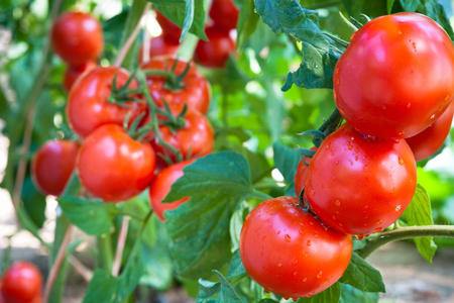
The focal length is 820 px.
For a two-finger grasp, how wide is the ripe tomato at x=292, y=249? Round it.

~7 cm

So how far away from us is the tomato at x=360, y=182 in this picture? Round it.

~46 cm

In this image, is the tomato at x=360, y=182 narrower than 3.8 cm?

no

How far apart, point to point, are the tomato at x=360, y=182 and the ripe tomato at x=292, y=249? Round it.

~6 cm

